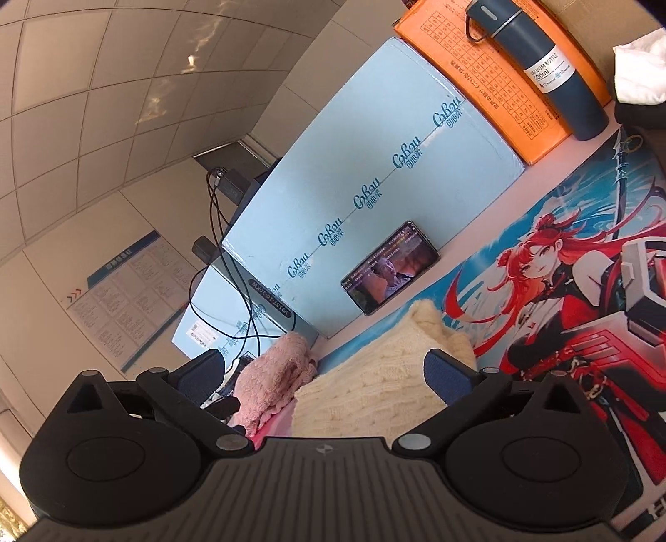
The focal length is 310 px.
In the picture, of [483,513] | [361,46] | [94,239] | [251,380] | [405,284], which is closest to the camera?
[483,513]

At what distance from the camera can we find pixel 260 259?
555 mm

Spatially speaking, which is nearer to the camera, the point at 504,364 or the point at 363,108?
the point at 504,364

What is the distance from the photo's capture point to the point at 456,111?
364mm

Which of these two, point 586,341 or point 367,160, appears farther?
point 367,160

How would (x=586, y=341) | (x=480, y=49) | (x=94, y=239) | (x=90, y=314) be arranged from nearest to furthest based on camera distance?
(x=586, y=341) < (x=480, y=49) < (x=90, y=314) < (x=94, y=239)

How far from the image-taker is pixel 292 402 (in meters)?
0.483

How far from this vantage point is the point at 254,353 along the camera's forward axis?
2.439 ft

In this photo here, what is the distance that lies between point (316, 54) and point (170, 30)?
240.5cm

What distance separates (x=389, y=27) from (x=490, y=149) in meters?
3.798

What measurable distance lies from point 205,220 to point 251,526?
11.029 feet

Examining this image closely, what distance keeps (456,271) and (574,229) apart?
0.168 m

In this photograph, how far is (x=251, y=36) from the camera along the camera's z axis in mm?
2294

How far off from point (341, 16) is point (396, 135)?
400.1 cm

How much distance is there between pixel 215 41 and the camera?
78.75 inches

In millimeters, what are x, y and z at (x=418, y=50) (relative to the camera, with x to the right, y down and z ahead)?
(138, -324, 342)

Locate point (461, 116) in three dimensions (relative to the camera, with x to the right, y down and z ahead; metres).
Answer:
(0.196, -0.227, 0.365)

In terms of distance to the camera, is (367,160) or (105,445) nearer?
(105,445)

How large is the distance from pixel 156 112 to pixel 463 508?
3.046m

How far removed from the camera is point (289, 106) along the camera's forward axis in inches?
152.80

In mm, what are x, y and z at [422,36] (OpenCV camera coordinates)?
(140, -339, 324)

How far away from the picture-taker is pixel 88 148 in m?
1.763

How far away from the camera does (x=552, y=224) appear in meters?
0.241
